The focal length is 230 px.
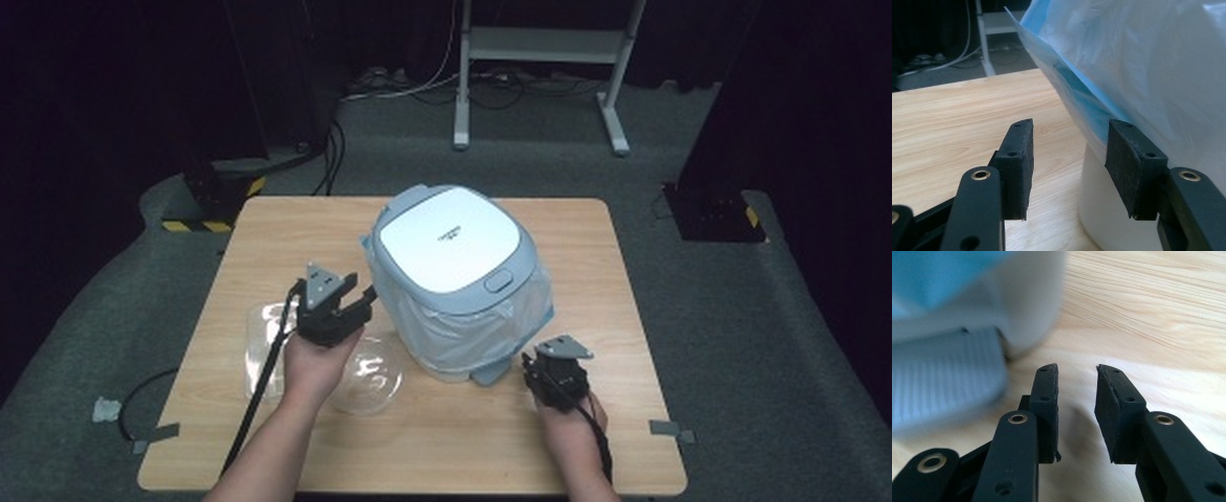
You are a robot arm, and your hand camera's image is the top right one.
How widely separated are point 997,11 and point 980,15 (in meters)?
0.145

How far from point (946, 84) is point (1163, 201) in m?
0.409

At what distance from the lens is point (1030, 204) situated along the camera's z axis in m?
0.236

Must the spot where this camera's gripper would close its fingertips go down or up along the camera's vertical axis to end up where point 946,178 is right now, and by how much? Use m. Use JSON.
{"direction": "down", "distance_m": 0.052}

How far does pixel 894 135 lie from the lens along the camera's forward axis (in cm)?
29.5

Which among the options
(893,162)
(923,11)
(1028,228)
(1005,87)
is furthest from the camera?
(923,11)

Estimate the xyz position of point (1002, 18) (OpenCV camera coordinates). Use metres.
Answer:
(-0.411, -0.771, 1.613)

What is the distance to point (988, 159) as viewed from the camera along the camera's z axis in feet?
0.905

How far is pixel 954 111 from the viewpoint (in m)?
0.341

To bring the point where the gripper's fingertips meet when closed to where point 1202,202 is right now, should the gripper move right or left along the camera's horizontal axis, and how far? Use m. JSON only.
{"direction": "right", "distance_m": 0.033}

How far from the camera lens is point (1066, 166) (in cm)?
27.9

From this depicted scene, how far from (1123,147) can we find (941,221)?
65mm

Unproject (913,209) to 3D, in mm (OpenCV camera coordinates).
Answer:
(-147, 85, 221)

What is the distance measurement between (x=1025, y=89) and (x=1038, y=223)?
0.242 m

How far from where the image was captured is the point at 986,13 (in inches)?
60.88

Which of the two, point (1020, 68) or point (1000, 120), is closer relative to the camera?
point (1000, 120)

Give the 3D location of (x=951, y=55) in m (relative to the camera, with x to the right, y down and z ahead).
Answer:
(-0.863, -0.559, 1.783)

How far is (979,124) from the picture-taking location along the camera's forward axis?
322 mm

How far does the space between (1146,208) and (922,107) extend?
36.4 cm

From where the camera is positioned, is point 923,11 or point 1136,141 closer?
point 1136,141

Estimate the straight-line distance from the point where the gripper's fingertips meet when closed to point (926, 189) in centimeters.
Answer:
20.3

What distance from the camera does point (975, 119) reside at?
0.330 metres

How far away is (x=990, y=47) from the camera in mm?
1928

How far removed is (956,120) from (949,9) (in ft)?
5.382

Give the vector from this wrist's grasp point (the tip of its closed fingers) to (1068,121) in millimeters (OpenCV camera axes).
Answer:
(8, -13, 227)

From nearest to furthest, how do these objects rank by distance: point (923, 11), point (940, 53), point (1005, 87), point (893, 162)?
1. point (893, 162)
2. point (1005, 87)
3. point (923, 11)
4. point (940, 53)

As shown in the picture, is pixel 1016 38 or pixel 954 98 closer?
pixel 954 98
